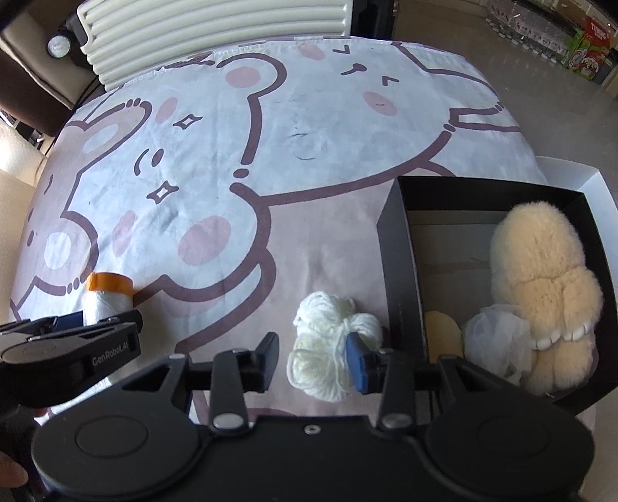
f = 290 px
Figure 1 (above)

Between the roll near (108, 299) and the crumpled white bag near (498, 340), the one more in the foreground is the crumpled white bag.
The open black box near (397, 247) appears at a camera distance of 7.0 in.
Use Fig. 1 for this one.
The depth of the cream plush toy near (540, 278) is 6.2 in.
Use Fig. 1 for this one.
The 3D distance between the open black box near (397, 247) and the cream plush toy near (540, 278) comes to 4.3 in.
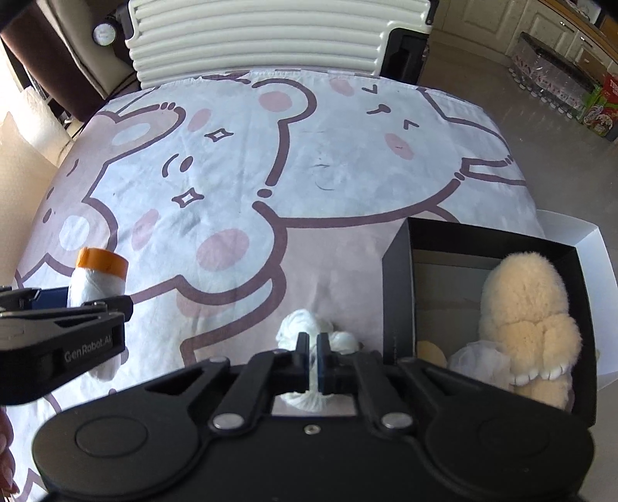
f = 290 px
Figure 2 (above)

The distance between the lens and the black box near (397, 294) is 7.9 in.
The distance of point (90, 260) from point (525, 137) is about 40.7 in.
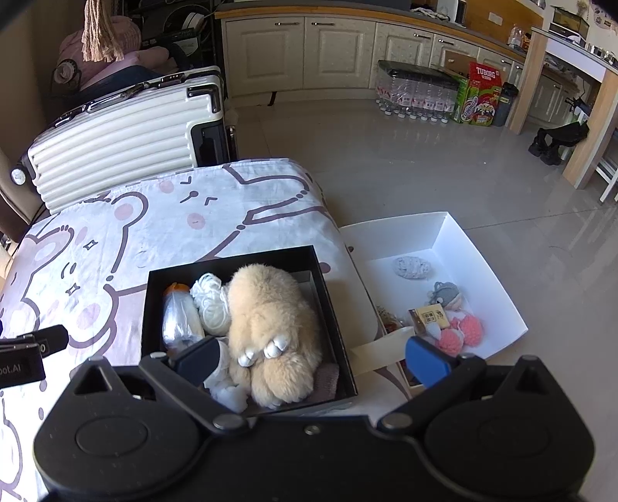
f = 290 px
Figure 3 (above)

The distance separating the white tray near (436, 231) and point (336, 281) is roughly 13.5 in.
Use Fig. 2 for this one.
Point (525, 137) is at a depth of 25.8 in.
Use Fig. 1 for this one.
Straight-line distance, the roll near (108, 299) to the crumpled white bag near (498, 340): 10.8 in.
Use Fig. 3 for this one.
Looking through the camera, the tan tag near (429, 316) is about 20.3 in away.
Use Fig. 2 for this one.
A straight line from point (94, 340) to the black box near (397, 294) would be 7.4 in long.
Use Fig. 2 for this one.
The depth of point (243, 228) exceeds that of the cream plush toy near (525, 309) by 3.3 in.
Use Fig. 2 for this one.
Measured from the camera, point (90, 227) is 10.2 in away.
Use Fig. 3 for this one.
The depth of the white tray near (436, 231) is 24.0 in.
